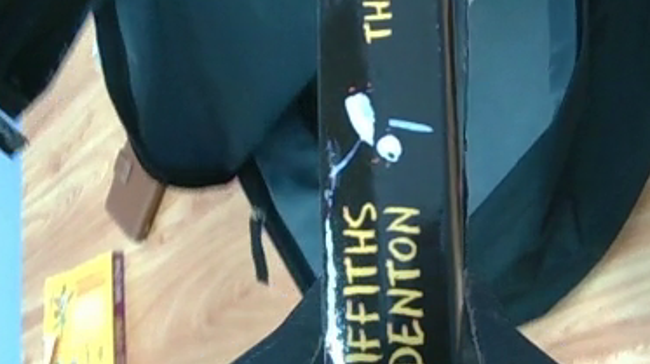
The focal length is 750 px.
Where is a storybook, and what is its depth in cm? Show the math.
Position in the image: (390, 51)
Edges: (324, 190), (465, 189)
Apparent span = √((465 - 324)² + (190 - 189)²) = 141 px
Physical span ≈ 1.8 cm
Distance from the camera = focal length · physical span / apparent span = 750 · 1.8 / 141 = 9.6 cm
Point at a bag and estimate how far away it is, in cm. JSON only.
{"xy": [610, 86], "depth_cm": 35.4}
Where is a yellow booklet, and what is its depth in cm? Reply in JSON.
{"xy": [82, 338], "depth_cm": 76.1}
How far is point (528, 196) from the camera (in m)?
0.35
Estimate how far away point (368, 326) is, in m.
0.09
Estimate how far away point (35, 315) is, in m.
0.89
